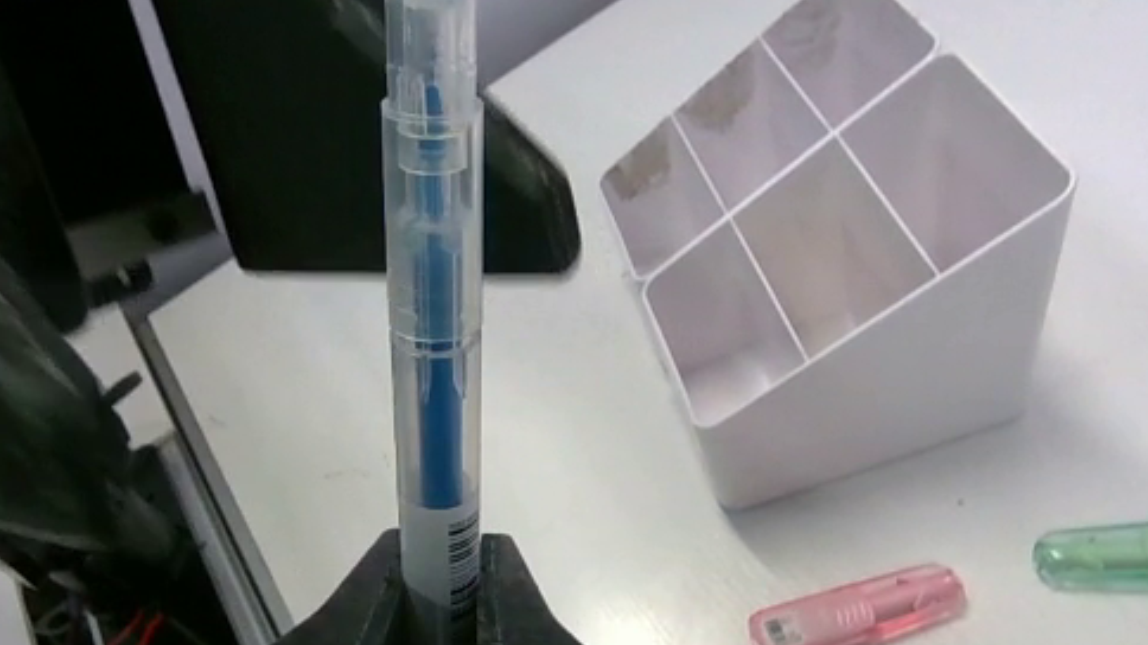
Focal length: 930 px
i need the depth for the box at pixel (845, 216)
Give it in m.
0.413m
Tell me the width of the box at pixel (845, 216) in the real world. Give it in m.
0.173m
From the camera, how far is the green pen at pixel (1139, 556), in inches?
13.8in
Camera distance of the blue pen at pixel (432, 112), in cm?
8.7cm
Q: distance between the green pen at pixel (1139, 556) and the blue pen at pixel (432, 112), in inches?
14.7in
